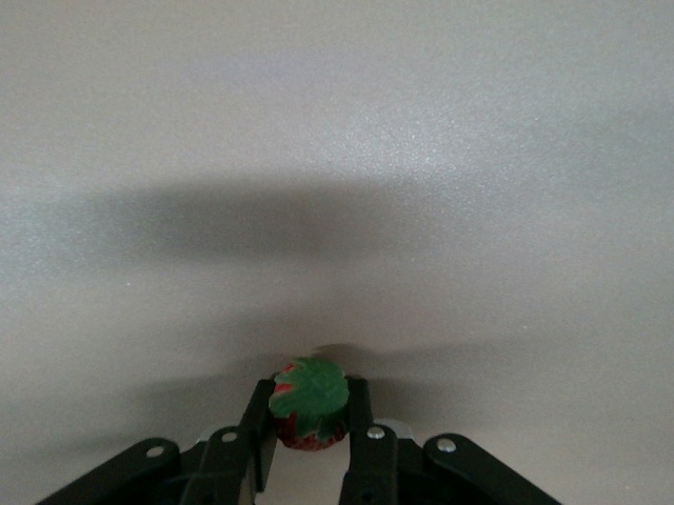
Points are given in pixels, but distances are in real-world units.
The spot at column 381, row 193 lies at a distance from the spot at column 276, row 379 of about 3 inches.
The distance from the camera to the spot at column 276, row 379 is 6 inches.
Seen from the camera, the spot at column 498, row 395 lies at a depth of 6 inches.
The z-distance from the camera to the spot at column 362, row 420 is 5 inches.
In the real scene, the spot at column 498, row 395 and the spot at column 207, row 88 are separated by 6 inches, point to point.
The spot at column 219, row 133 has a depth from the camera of 6 inches.
